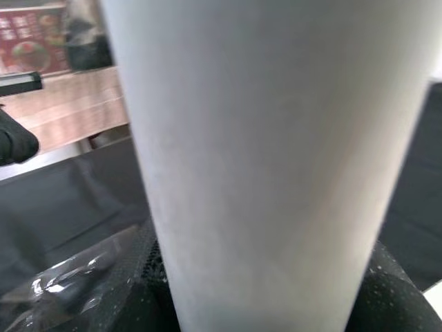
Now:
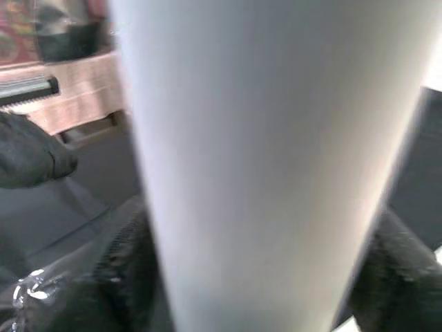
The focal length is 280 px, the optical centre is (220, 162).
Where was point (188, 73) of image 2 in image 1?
out of view
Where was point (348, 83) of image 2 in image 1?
out of view
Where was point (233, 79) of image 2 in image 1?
out of view
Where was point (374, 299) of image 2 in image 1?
on the gripper
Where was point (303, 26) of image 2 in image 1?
out of view
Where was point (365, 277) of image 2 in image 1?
on the gripper
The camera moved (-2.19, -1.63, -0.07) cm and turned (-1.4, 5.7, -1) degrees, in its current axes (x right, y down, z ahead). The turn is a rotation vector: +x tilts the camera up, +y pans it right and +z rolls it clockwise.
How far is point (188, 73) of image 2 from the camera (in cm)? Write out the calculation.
In image 1: out of view, so can't triangulate
Depth by eye ≈ 4.0 cm
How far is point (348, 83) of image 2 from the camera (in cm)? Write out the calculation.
In image 1: out of view, so can't triangulate
Depth by eye ≈ 3.8 cm
